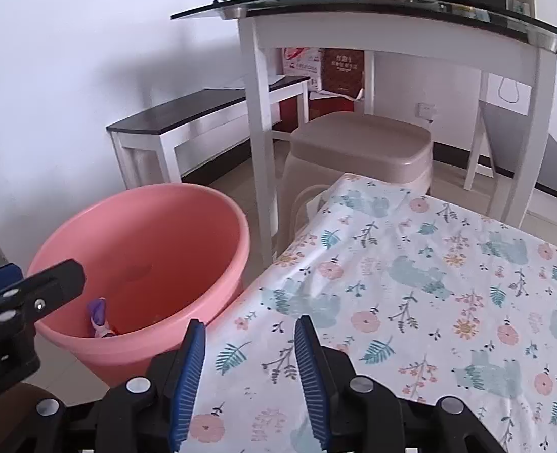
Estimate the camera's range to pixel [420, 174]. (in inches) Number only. 21.6
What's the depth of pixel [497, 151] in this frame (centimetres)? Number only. 61.0
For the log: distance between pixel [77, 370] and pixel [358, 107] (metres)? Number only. 1.710
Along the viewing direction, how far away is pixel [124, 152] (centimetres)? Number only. 98.0
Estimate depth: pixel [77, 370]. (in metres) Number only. 0.661
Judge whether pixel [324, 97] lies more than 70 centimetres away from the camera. yep
